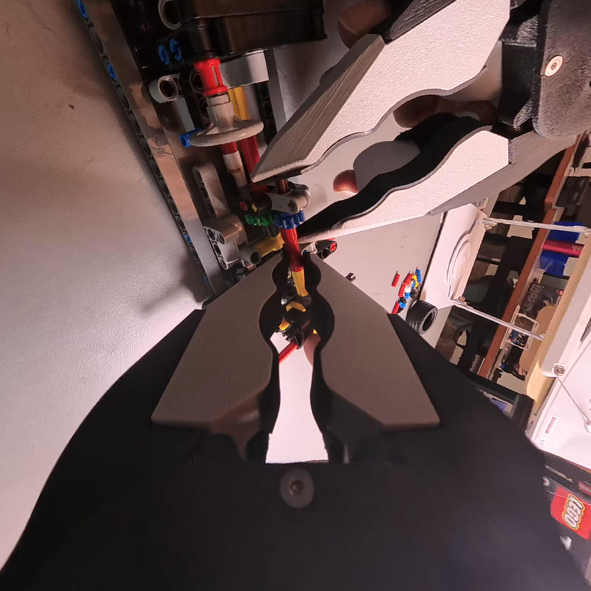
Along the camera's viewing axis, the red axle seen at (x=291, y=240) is 0.13 m out.
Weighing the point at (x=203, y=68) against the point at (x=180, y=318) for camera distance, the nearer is the point at (x=203, y=68).
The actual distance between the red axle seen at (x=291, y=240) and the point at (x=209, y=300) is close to 0.06 m.
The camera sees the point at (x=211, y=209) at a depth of 0.13 m.
